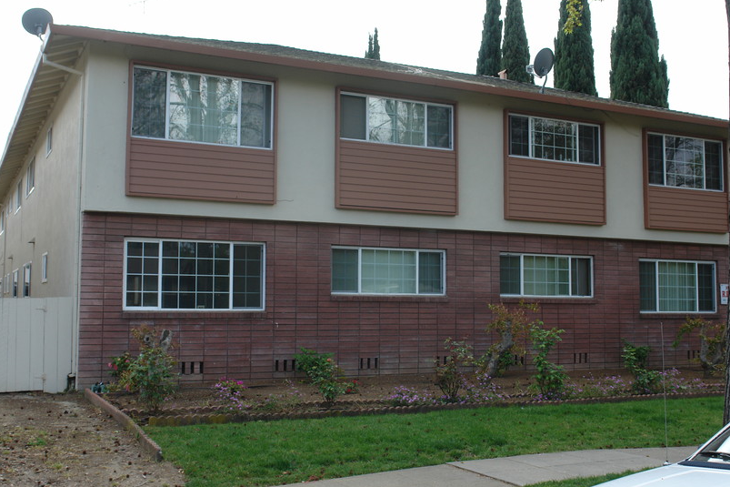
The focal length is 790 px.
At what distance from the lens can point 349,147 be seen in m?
15.3

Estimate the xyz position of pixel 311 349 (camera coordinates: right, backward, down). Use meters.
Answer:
(-0.99, -14.64, 1.95)

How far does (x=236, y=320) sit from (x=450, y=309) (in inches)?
173

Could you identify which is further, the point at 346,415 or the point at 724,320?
the point at 724,320

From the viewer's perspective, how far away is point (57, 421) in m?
10.8

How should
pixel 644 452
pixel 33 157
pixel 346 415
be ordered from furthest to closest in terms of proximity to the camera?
pixel 33 157 > pixel 346 415 > pixel 644 452

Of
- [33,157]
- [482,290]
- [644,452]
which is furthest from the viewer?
[33,157]

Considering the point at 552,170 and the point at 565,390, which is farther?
the point at 552,170

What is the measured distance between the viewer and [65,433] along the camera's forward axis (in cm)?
1008

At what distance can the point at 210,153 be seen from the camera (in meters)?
14.1

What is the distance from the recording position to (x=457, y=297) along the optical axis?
52.6ft

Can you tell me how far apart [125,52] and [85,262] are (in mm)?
3655

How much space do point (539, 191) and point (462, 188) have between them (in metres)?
1.91

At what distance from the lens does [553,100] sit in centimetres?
1673

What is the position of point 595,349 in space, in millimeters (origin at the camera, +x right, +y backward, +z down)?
(5078, -17345, 2319)

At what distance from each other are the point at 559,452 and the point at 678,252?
35.4 ft

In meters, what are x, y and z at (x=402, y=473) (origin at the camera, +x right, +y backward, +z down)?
(0.39, -8.30, 2.42)

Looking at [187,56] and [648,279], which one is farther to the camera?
[648,279]

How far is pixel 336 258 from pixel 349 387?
131 inches

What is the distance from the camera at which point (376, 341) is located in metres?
15.2

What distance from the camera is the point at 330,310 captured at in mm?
14934

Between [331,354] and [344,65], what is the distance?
5.54m

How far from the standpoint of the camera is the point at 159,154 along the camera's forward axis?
13.7 m
